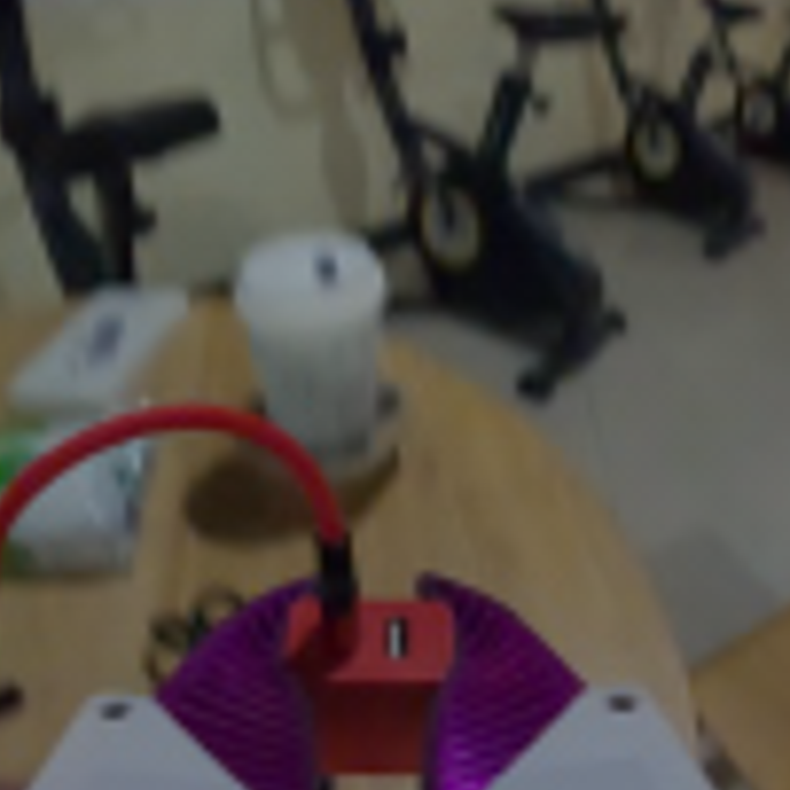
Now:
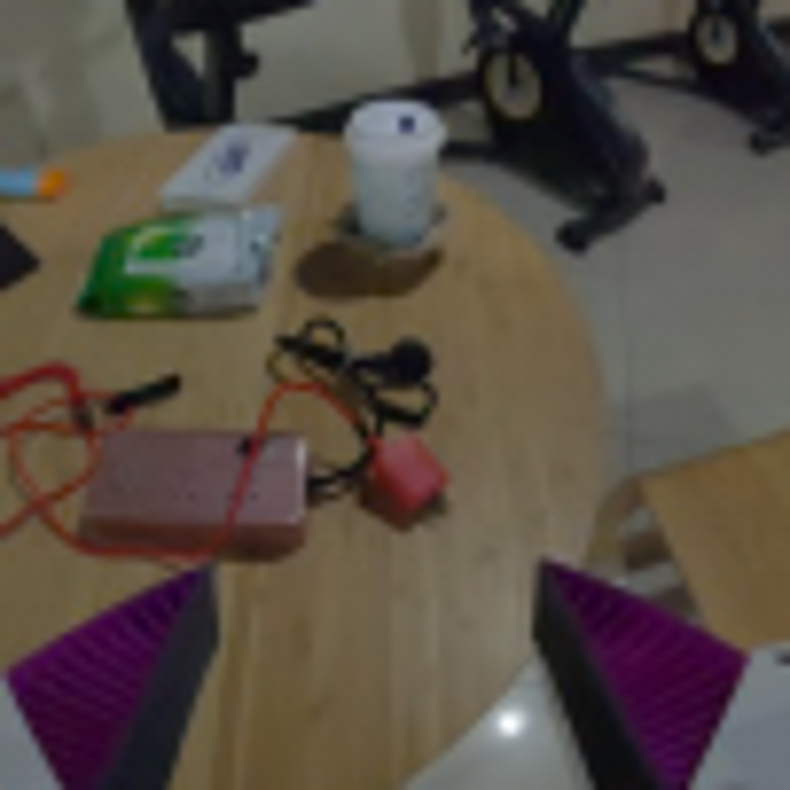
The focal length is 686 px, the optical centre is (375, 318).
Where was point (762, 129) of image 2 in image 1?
[714, 233]
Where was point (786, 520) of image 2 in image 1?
out of view
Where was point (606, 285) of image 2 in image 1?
[577, 432]
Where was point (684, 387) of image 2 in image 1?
[682, 532]
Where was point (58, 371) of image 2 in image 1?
out of view
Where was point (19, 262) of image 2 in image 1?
out of view
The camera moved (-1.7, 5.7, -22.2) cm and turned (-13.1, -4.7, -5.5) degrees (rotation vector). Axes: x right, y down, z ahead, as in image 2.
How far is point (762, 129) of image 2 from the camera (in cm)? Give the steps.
In image 1: (714, 233)
Lens distortion: too large to triangulate
Depth ≈ 261.0 cm
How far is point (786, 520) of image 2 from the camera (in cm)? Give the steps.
In image 1: out of view, so can't triangulate
Depth ≈ 79.8 cm
